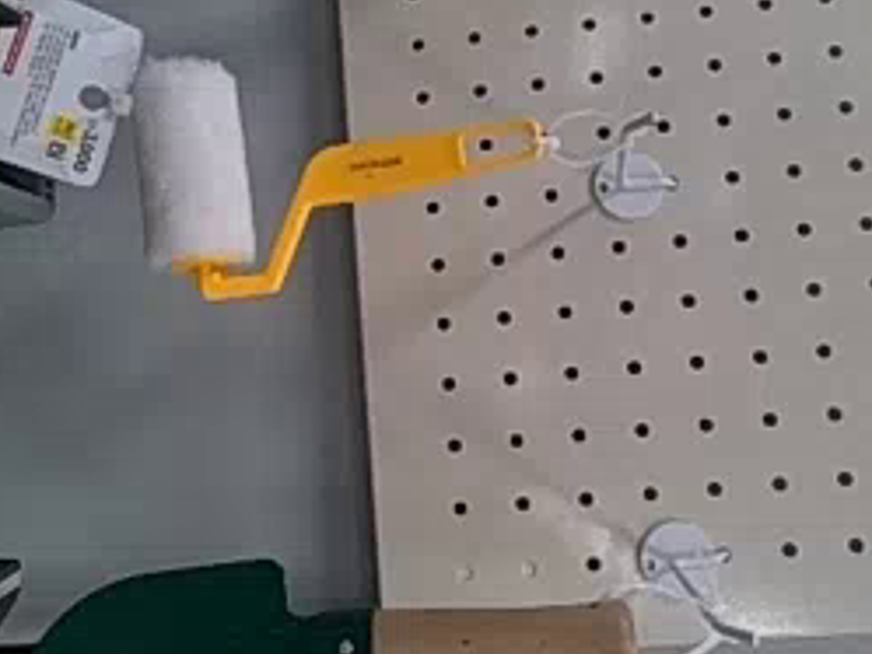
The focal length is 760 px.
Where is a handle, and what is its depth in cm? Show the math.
Position in the image: (576, 631)
Edges: (376, 631), (632, 631)
Span in the image = 632 - 376 = 256 px
Actual span ≈ 8.9 cm
Distance = focal length × actual span / span in the image = 760 × 8.9 / 256 = 26.4 cm
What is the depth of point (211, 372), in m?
0.407
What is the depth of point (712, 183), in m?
0.364
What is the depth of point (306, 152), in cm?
42.0
